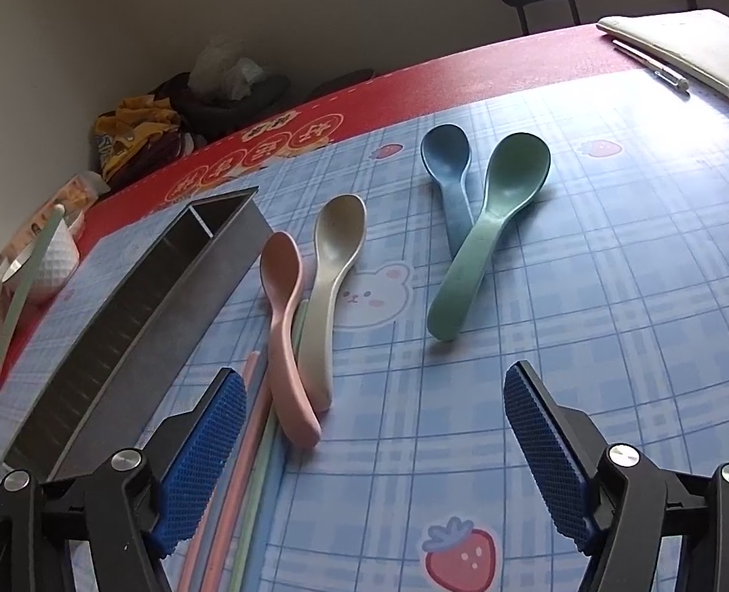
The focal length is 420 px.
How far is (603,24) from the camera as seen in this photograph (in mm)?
362

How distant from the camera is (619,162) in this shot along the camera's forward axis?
219mm

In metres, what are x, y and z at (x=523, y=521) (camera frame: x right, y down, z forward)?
(0.053, 0.077, 0.120)

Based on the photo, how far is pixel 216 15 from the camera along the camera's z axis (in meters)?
1.076

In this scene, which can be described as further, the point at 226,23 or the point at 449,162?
the point at 226,23

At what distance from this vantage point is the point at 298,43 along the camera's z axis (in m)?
1.127

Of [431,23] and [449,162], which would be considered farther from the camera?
[431,23]

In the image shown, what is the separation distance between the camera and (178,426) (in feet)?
0.286

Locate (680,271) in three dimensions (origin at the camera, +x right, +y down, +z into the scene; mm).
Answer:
(145, -9, 152)

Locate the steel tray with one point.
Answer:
(135,334)

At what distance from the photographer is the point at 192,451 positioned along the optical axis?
0.083 m

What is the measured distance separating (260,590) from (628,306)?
19.3 cm

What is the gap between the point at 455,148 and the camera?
0.277 m

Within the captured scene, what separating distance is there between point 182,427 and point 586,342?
15.0 cm

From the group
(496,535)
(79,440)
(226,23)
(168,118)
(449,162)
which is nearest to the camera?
(496,535)

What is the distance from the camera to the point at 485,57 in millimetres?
442

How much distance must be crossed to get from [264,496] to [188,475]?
3.70 inches

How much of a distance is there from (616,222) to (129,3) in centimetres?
161.6
